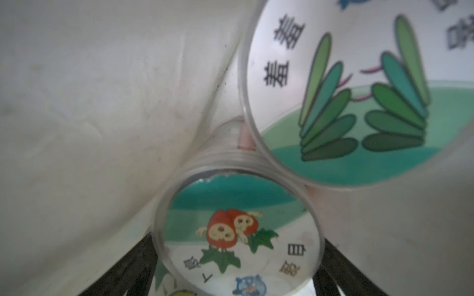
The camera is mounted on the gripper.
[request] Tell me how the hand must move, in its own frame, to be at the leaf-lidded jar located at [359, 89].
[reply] 0.040 metres to the right, 0.079 metres up, 0.007 metres back
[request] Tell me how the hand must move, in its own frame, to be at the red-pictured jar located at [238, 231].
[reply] 0.001 metres to the right, 0.023 metres up, 0.012 metres back
